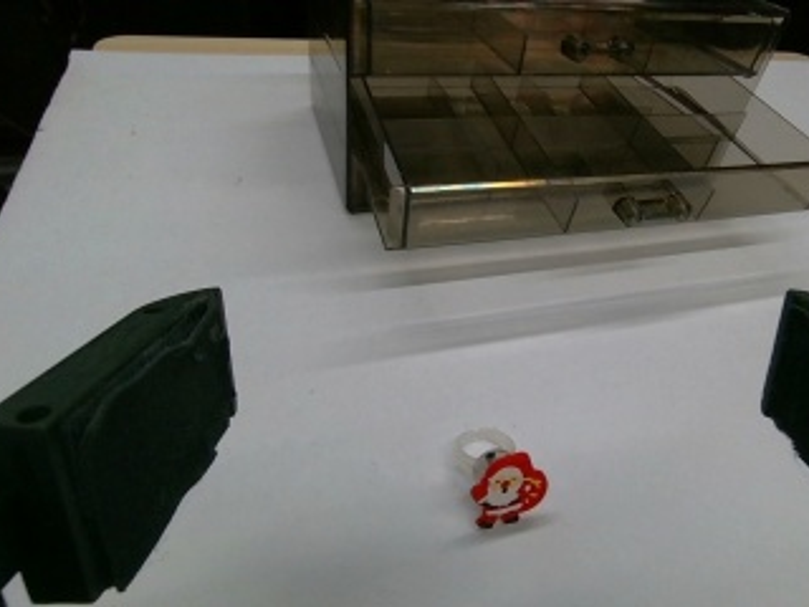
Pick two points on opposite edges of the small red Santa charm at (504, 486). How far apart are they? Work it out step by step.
True size ~ 2.4 cm
Opposite edges: (471, 492), (545, 479)
Size in the image = sqrt((545 - 471)**2 + (492 - 479)**2) = 75 px
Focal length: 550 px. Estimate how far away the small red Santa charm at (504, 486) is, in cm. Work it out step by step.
Distance from the camera = focal length * true size / size in the image = 550 * 2.4 / 75 = 17.6 cm
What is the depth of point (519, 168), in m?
0.28
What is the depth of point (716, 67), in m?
0.29
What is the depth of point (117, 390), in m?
0.06
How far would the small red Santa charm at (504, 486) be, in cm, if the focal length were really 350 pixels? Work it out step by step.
Distance from the camera = focal length * true size / size in the image = 350 * 2.4 / 75 = 11.2 cm
